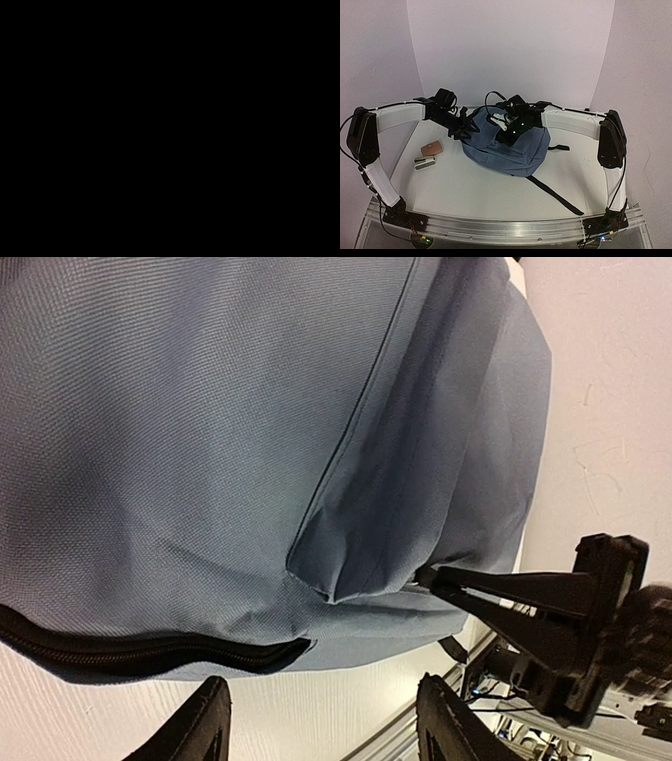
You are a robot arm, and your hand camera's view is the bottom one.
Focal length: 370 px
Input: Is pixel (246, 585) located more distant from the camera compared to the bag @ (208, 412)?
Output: Yes.
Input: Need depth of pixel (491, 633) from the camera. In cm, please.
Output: 63cm.
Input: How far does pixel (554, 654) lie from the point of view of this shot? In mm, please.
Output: 148mm.
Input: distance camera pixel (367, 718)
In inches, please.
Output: 16in.
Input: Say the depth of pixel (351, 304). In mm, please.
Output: 147mm.
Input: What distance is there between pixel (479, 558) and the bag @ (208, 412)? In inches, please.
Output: 7in.
